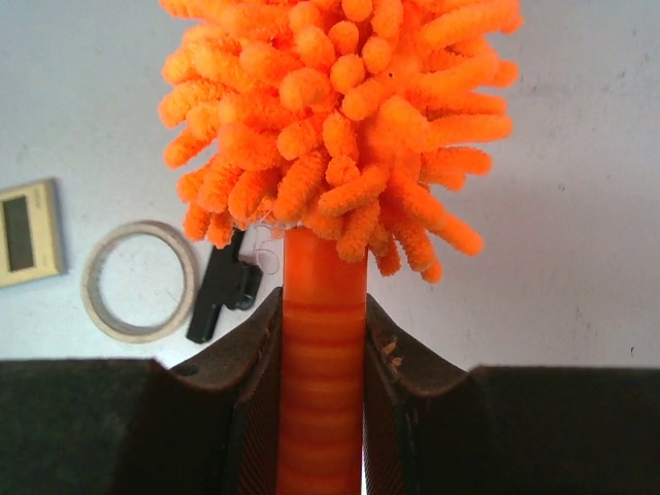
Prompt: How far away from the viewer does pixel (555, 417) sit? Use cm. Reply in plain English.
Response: The range from the camera to pixel (555, 417) is 3.2 cm.

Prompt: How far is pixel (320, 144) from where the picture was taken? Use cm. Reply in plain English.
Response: Pixel (320, 144) appears at a camera distance of 9.8 cm.

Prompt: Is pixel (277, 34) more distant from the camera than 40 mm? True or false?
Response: True.

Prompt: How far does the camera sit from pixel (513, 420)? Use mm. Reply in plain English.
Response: Pixel (513, 420) is at a depth of 32 mm.

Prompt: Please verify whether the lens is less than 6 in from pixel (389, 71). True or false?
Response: True.

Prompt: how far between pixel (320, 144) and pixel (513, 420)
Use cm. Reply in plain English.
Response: The real-world distance between pixel (320, 144) and pixel (513, 420) is approximately 7.8 cm.

